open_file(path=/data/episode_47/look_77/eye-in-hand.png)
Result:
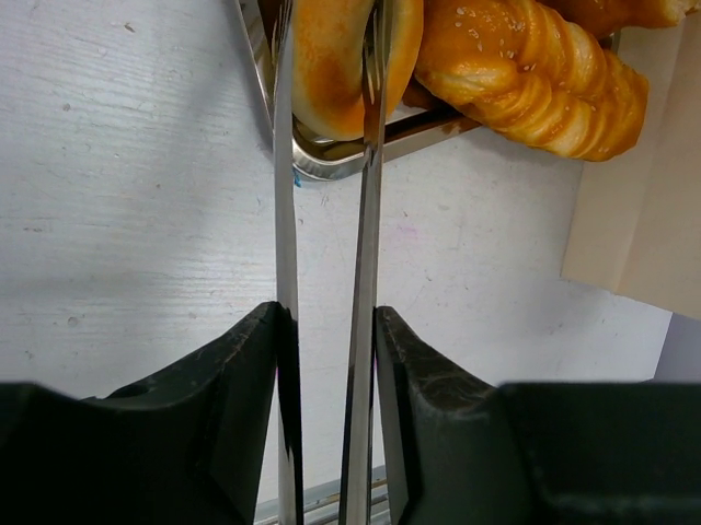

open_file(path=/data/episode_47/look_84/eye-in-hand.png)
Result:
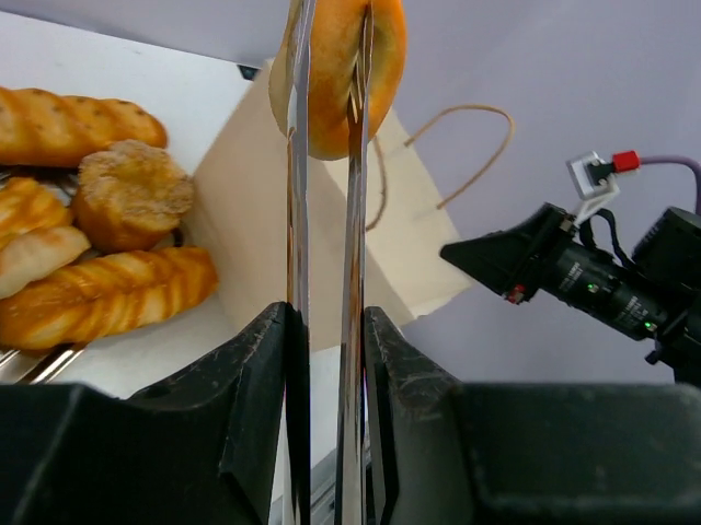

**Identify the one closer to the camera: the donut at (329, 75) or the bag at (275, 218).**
The donut

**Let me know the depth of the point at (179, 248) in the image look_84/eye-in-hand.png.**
Around 0.533 metres

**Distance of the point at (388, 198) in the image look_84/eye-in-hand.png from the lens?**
Around 0.429 metres

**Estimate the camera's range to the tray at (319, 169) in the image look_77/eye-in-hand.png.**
Around 0.237 metres

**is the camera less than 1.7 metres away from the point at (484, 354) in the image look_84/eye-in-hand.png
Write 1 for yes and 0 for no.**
1

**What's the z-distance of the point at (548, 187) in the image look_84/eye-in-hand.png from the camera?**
Around 0.711 metres

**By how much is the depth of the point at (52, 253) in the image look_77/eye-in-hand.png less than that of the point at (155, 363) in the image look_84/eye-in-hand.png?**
0.317 metres

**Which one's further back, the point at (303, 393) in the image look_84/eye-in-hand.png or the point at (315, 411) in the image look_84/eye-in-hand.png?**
The point at (315, 411) in the image look_84/eye-in-hand.png

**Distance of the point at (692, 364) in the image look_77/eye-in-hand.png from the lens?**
Around 0.666 metres

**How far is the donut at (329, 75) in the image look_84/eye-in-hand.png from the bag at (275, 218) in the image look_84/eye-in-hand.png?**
Around 0.309 metres

